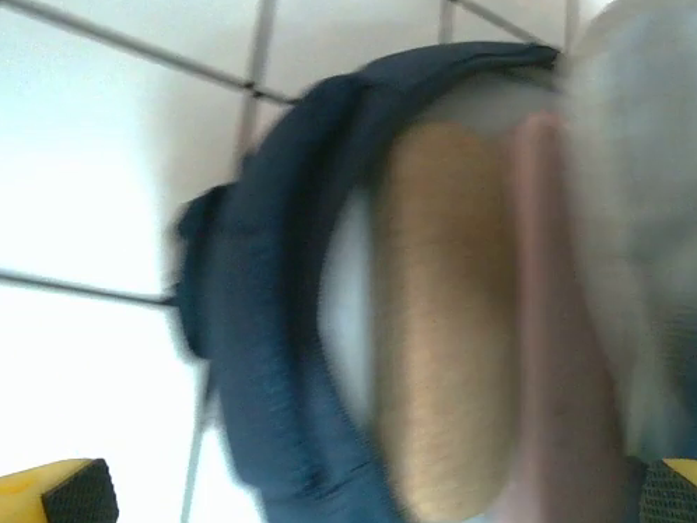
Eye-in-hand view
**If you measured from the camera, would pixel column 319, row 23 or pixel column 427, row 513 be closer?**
Pixel column 427, row 513

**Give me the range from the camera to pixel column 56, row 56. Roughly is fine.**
Roughly 212 mm

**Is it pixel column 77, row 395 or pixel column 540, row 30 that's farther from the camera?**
Pixel column 540, row 30

